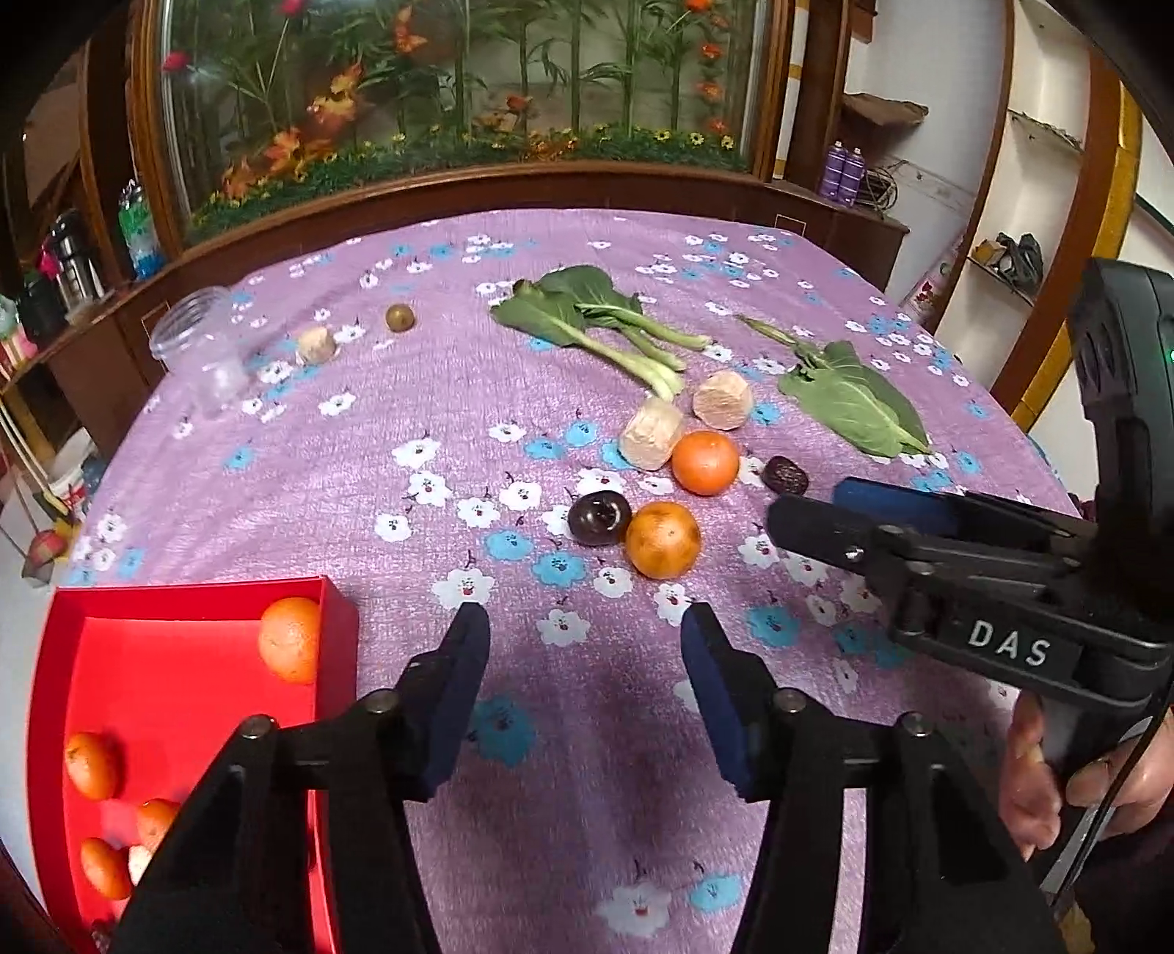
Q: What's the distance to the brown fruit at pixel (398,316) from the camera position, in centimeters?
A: 32.2 centimeters
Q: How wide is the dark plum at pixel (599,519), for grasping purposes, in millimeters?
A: 28 millimeters
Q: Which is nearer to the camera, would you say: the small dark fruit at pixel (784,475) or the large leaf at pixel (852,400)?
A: the small dark fruit
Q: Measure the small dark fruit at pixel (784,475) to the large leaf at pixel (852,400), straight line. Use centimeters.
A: 10.9 centimeters
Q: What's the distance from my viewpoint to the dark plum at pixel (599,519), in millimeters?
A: 195 millimeters
